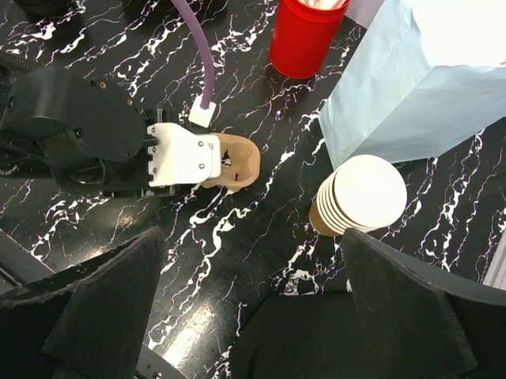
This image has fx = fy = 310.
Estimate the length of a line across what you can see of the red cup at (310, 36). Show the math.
Real size: about 9.8 cm
Edges: (274, 29), (331, 41)
Size in pixels = sqrt((331 - 274)^2 + (41 - 29)^2) = 58 px
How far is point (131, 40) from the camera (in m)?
0.565
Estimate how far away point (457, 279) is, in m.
0.086
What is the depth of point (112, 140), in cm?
20.5
